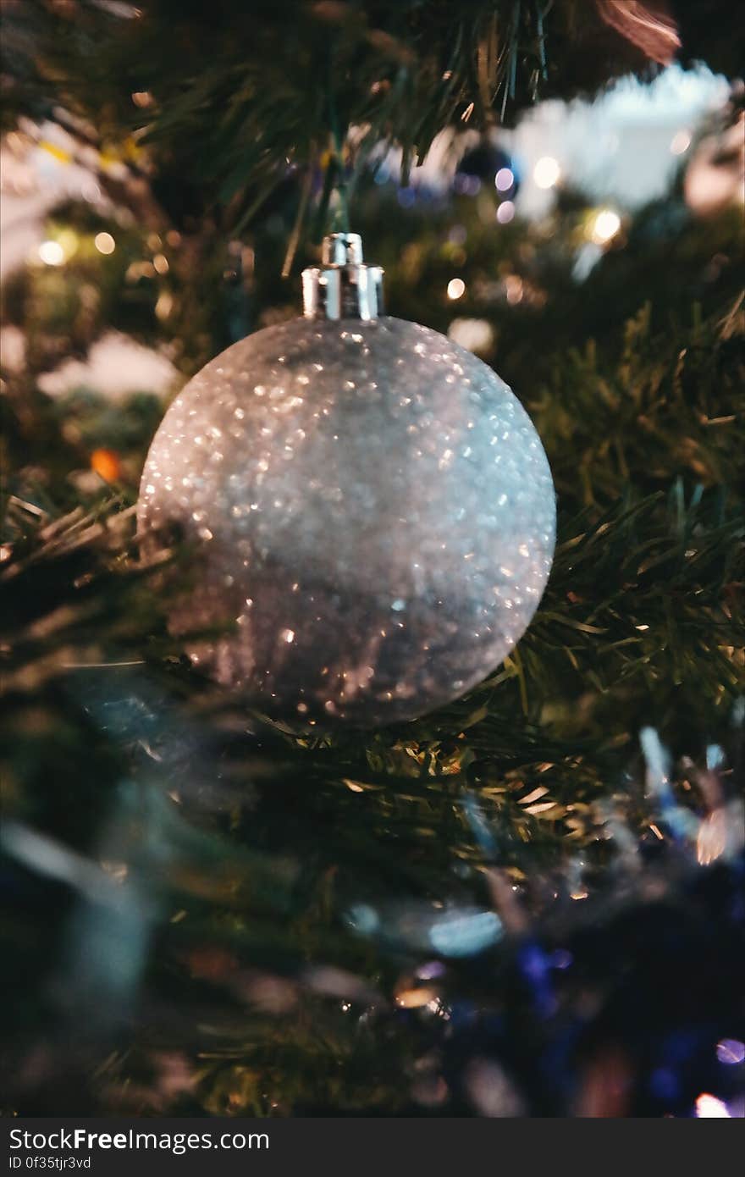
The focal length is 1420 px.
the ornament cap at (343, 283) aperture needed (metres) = 0.01
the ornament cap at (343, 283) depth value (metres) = 0.21
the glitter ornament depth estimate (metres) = 0.19
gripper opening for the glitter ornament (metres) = 0.06
